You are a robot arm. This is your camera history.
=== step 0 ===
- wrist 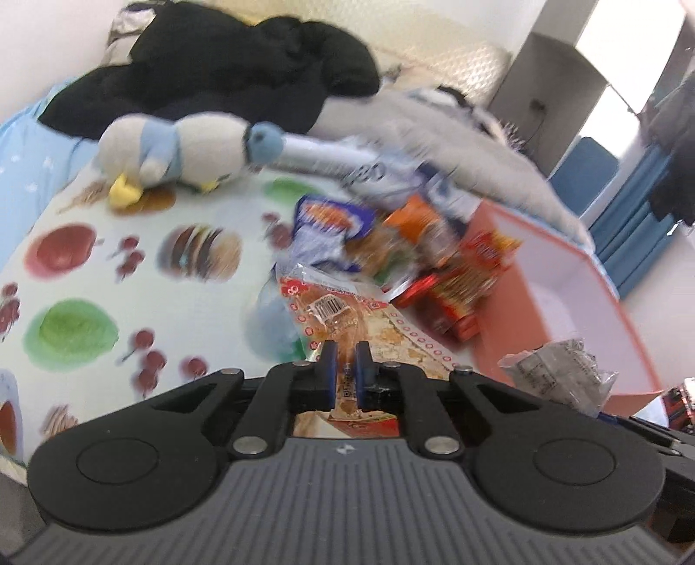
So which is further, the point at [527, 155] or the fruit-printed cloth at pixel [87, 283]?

the point at [527, 155]

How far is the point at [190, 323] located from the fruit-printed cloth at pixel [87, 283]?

13.0 cm

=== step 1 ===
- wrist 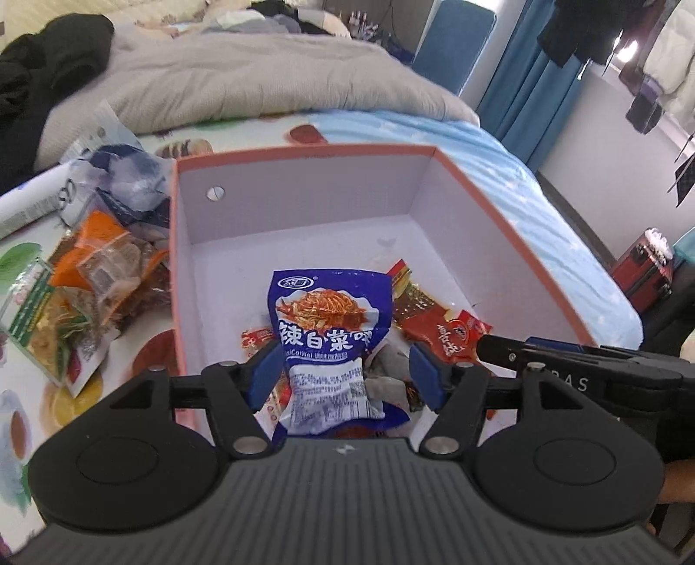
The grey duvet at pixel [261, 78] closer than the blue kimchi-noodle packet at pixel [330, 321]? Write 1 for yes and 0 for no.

0

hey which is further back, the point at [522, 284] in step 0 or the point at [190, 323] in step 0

the point at [522, 284] in step 0

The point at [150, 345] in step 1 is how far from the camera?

27.0 cm

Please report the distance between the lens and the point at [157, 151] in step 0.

33.4 cm

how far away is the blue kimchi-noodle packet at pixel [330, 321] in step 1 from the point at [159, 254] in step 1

17.4 cm

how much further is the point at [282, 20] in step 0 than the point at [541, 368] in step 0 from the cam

47.3 cm

